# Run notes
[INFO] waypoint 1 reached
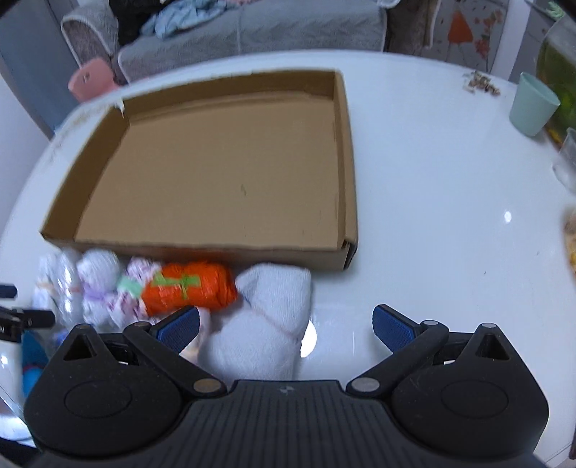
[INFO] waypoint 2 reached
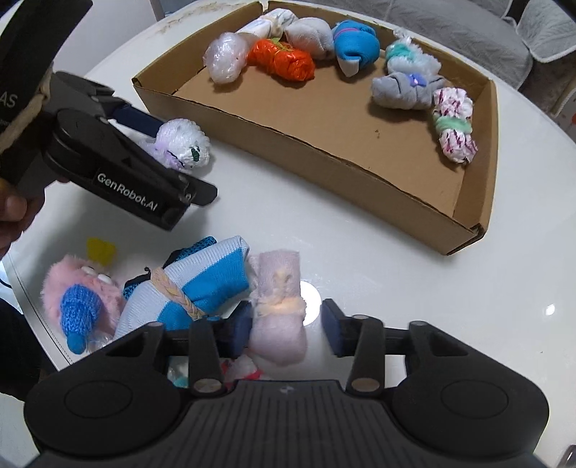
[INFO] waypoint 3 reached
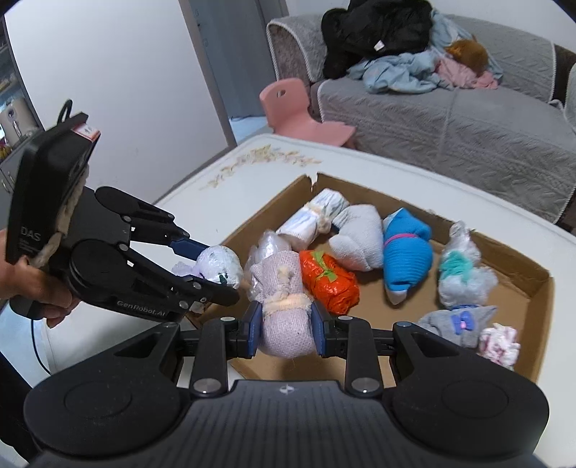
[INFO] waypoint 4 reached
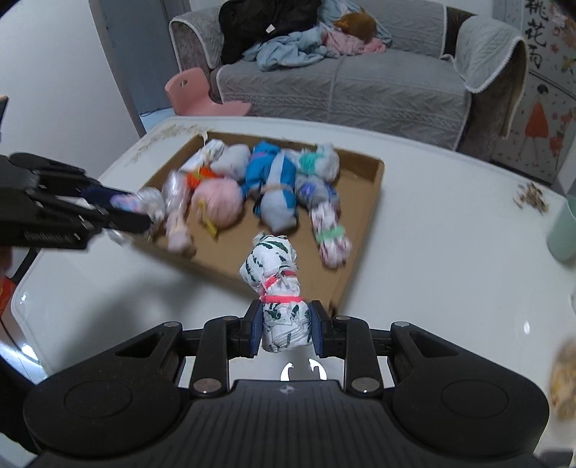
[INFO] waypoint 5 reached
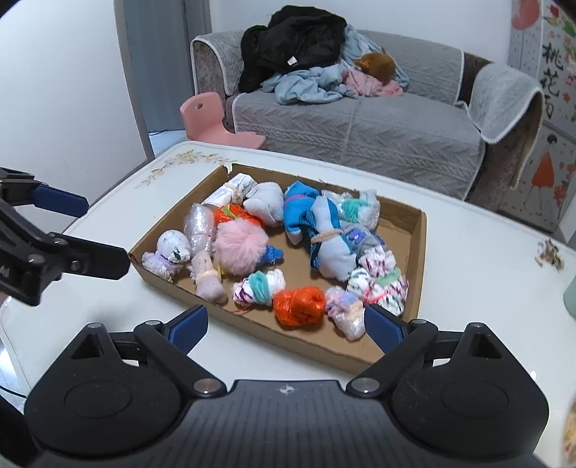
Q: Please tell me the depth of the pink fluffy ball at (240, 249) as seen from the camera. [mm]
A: 240 mm
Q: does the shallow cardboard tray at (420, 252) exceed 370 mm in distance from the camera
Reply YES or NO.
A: NO
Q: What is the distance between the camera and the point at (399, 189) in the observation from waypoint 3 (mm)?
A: 337 mm
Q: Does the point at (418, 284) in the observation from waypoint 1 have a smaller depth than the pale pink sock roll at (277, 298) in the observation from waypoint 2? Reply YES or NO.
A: NO
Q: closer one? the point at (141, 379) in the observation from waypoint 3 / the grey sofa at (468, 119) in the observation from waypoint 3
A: the point at (141, 379) in the observation from waypoint 3
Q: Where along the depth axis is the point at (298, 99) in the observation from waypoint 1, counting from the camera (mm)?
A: 257 mm
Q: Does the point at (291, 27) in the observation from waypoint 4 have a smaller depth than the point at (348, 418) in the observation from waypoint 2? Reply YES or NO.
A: NO
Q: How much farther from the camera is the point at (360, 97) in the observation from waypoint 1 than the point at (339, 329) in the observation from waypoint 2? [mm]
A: 185 mm
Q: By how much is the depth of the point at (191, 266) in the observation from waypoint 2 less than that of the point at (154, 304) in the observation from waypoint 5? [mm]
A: 99 mm
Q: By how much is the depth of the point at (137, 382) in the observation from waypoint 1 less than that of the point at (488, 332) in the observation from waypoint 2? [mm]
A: 91 mm
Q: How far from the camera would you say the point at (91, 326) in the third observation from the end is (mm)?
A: 257 mm
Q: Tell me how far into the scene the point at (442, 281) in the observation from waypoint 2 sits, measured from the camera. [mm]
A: 154 mm
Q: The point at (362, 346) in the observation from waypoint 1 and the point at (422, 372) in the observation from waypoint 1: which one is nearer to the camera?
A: the point at (422, 372) in the observation from waypoint 1
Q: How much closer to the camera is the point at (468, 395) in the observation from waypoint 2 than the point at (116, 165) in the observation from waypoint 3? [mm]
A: 721 mm
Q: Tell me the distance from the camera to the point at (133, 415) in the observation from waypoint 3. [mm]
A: 39 mm
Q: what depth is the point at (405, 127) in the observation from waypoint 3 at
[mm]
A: 689 mm
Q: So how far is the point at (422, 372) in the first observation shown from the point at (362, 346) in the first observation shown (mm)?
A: 112 mm
